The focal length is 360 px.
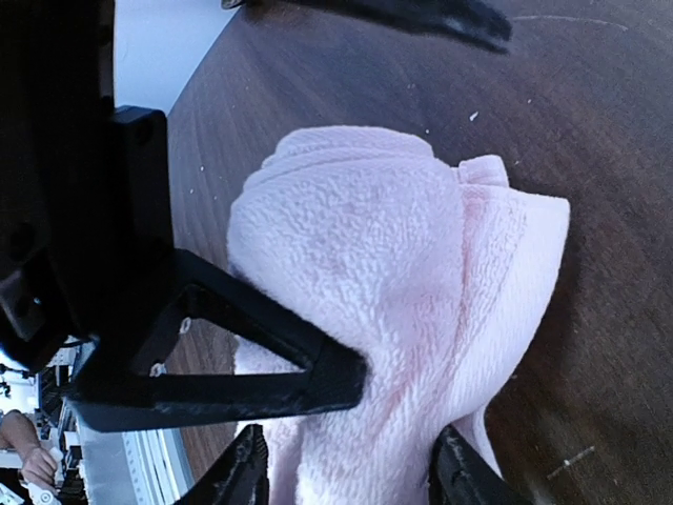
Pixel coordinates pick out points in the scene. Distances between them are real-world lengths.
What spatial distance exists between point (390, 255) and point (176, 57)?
17.60 inches

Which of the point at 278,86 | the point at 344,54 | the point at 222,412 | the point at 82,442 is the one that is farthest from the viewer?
the point at 82,442

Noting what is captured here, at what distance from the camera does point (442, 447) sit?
8.0cm

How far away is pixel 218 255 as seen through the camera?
237mm

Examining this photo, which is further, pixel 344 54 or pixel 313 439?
pixel 344 54

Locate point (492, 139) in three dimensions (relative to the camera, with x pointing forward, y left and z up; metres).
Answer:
(0.123, -0.058, 0.042)

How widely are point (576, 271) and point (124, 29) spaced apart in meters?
0.508

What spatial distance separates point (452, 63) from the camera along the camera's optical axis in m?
0.141

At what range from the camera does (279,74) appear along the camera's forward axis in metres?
0.239

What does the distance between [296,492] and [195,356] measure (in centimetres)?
17.1

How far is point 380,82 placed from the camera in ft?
0.552

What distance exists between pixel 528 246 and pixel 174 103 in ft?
1.572

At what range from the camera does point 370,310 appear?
8.8cm

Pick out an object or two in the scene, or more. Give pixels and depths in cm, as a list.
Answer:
- pink towel [379, 242]: 9.0 cm

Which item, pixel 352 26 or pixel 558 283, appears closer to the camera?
pixel 558 283

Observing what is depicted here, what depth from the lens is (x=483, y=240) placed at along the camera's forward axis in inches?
3.97

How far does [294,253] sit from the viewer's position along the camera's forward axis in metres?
0.093

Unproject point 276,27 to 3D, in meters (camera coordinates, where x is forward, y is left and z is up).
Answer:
(0.266, 0.057, 0.193)
